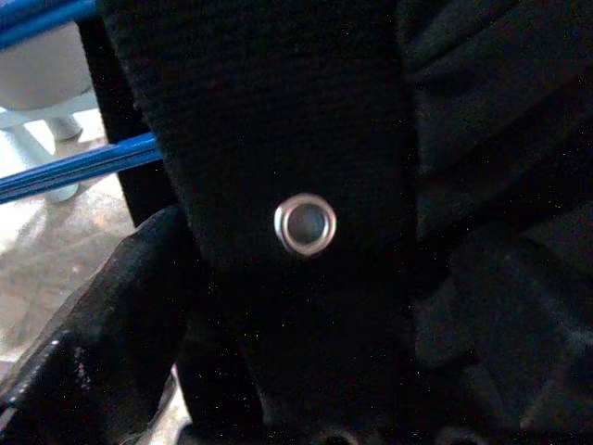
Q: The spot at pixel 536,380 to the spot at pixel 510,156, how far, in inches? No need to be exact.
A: 2 inches
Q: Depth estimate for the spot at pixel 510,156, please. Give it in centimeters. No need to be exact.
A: 8 centimeters
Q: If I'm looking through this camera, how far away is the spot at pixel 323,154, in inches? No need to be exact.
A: 3 inches
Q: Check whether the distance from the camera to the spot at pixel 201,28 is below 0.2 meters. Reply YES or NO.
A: YES
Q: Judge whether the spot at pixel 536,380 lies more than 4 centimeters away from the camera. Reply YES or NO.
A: YES
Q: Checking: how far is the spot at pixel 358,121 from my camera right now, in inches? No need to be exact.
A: 3 inches
